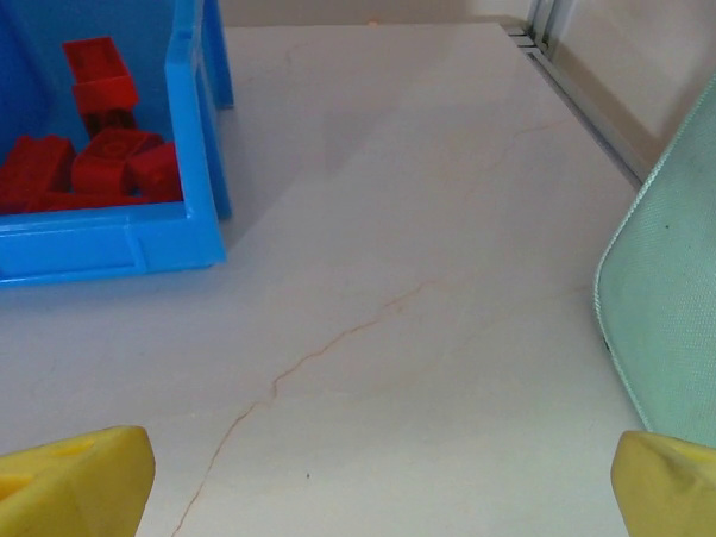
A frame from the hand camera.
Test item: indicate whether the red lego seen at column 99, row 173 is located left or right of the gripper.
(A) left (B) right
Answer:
A
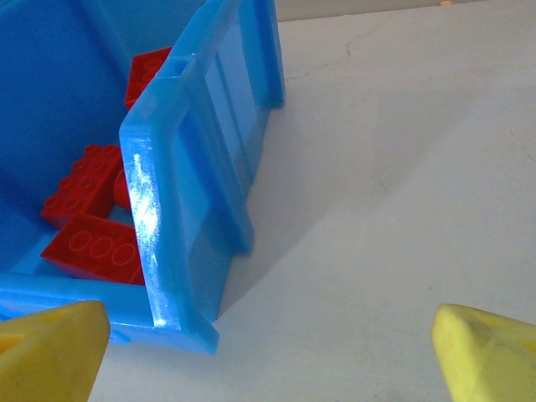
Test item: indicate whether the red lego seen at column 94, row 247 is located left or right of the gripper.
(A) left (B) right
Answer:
A
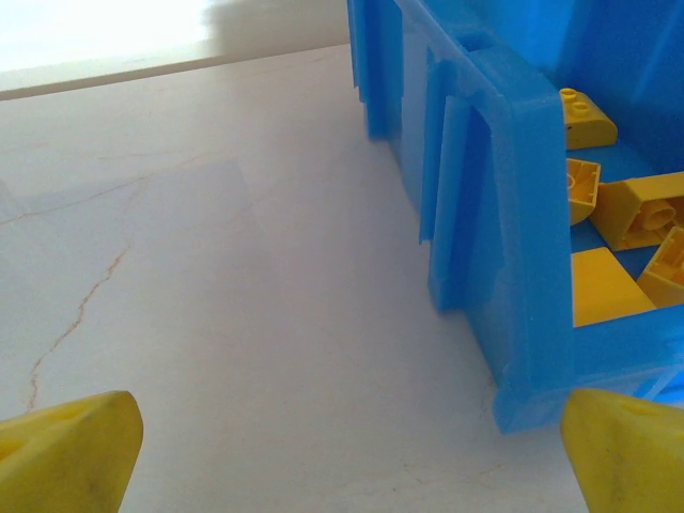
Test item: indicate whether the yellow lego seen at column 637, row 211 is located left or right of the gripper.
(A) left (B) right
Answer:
B
